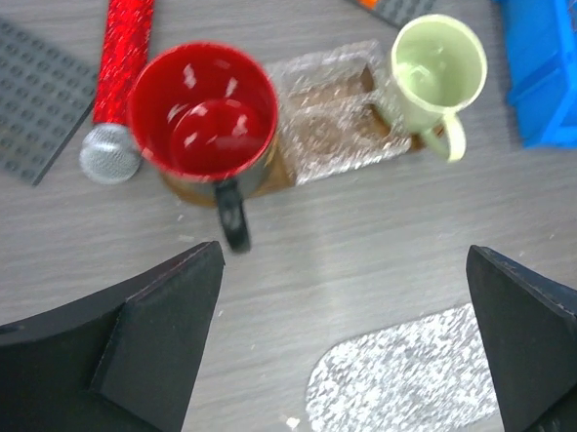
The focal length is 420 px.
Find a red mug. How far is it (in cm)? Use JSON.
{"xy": [202, 112], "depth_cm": 39.5}
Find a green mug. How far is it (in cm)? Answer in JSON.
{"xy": [437, 54], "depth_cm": 41.7}
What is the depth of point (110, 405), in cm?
8.0
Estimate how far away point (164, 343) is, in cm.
10.3
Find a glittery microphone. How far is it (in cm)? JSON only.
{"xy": [110, 158], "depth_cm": 37.1}
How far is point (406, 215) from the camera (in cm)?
45.9
